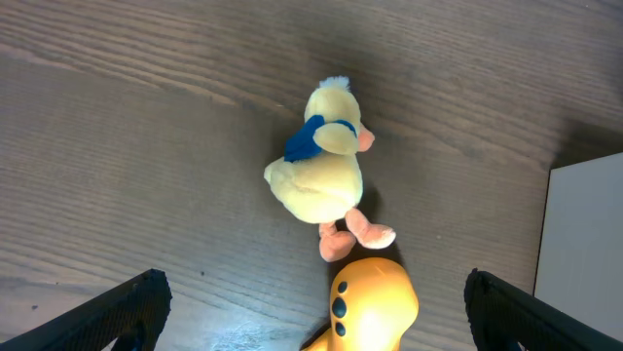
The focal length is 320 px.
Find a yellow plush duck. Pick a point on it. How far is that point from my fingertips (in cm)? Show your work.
Where the fingertips would meet: at (310, 288), depth ≈ 9.5 cm
Yellow plush duck: at (312, 176), depth ≈ 22.9 cm
Forward = object depth - fingertip depth = 22.9 - 9.5 = 13.4 cm
Right of the fingertips ≈ 0.0 cm
Down from the fingertips ≈ -3.3 cm
Straight-line distance = √(forward² + right² + down²) = √(13.4² + 0.0² + (-3.3)²) = 13.8 cm
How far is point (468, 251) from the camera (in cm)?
29.1
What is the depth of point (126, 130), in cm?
29.1
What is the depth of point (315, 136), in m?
0.230
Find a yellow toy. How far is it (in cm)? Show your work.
Pixel: (375, 306)
Edges: (331, 298), (405, 330)
Apparent span = √((405 - 331)² + (330 - 298)²) = 81 px
Physical span ≈ 5.8 cm
Depth = focal length × physical span / apparent span = 320 × 5.8 / 81 = 22.9 cm
